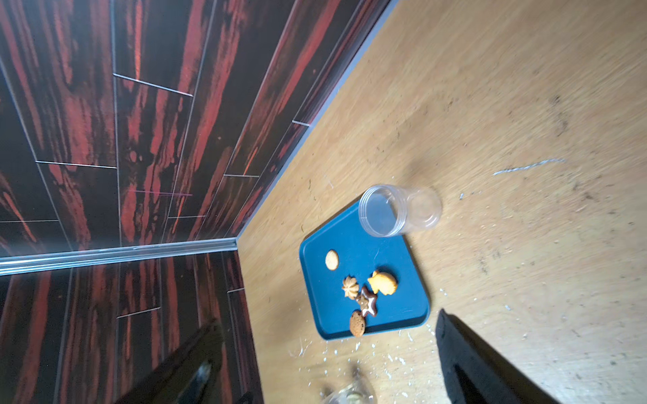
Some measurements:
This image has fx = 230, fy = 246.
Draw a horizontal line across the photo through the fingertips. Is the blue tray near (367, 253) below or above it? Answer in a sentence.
In the photo, the blue tray near (367, 253) is above the fingertips.
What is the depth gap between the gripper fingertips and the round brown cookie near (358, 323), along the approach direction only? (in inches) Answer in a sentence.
Along the tool axis, the round brown cookie near (358, 323) sits beyond the tool tip by 9.1 inches.
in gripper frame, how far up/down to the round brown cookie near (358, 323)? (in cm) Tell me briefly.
Move the gripper 30.8 centimetres down.
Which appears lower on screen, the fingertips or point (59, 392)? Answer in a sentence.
In the picture, point (59, 392) appears lower than the fingertips.
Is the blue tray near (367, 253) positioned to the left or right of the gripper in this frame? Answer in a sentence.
Aligning the TCP with the blue tray near (367, 253) requires a shift to the right.
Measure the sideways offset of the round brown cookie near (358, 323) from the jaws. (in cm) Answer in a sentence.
The left/right gap between the gripper fingers and the round brown cookie near (358, 323) measures 5.7 centimetres to the right.
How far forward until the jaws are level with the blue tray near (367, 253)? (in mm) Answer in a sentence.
The forward offset of the blue tray near (367, 253) from the gripper's fingertips along the tool axis is 290 millimetres.
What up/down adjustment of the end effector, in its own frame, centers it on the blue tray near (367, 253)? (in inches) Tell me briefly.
Move the gripper 7.7 inches down.
